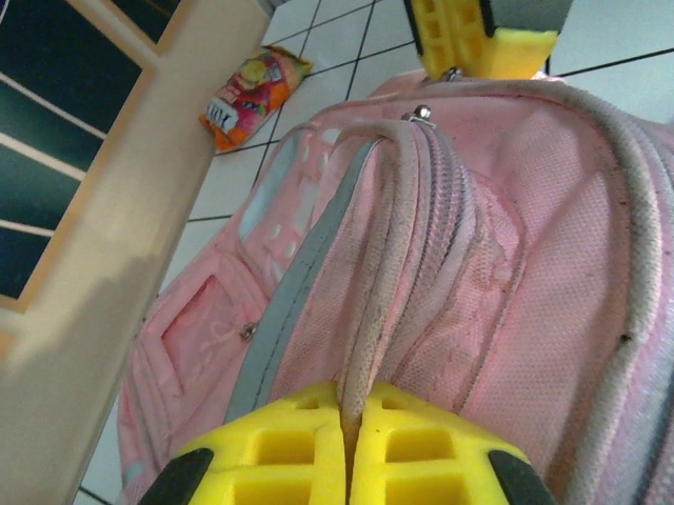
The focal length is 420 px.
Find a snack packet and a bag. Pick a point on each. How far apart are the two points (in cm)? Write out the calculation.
Snack packet: pixel (268, 78), depth ≈ 51.0 cm
Bag: pixel (480, 265), depth ≈ 10.4 cm
Difference across the image ≈ 25.0 cm
Depth difference = 51.0 − 10.4 = 40.6 cm
Distance = √(difference across the image² + depth difference²) = √(25.0² + 40.6²) = 47.7 cm
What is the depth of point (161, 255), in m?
0.520
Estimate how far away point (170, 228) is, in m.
0.533
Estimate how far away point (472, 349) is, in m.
0.099
